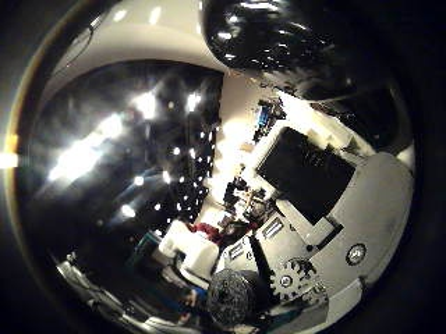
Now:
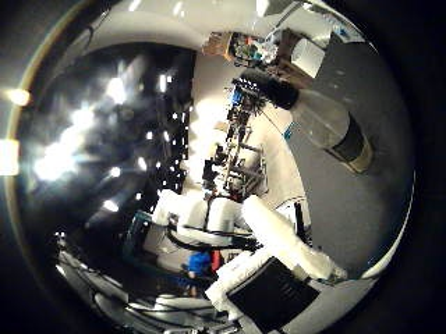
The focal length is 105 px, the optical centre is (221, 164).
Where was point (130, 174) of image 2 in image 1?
[153, 184]
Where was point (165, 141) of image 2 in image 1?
[190, 157]
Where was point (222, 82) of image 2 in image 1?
[249, 104]
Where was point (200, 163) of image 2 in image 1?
[223, 183]
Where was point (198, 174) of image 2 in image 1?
[220, 193]
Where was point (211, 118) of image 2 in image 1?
[237, 139]
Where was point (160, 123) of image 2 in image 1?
[188, 140]
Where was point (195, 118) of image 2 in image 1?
[222, 138]
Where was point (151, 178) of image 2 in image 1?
[173, 191]
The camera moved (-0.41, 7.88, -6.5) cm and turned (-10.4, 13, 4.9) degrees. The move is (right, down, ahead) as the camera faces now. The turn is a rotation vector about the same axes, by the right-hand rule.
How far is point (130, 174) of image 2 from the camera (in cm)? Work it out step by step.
In image 1: (153, 184)
Lens distortion: too large to triangulate
Depth by eye ≈ 325.7 cm
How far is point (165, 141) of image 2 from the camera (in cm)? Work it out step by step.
In image 1: (190, 157)
Lens distortion: too large to triangulate
Depth by eye ≈ 487.8 cm
